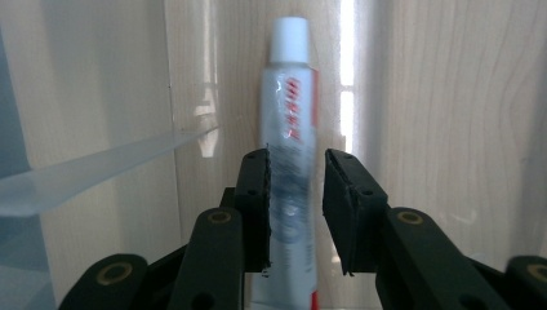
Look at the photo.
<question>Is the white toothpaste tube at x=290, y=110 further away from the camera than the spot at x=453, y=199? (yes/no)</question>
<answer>no</answer>
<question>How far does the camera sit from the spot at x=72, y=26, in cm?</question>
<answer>11.8 centimeters</answer>
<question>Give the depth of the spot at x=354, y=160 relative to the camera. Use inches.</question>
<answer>3.6 inches</answer>
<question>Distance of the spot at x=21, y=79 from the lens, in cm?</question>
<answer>12.3 centimeters</answer>
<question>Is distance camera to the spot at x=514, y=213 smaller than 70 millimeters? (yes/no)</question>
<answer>no</answer>
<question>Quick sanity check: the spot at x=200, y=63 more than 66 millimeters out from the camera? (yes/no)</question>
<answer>yes</answer>
